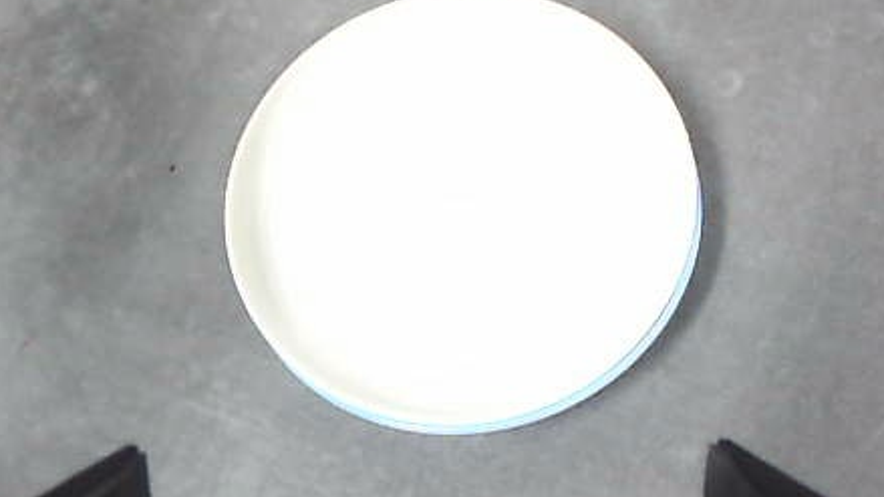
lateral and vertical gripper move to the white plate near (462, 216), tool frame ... 1.6 centimetres right / 6.2 centimetres down
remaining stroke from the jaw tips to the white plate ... 29.0 centimetres
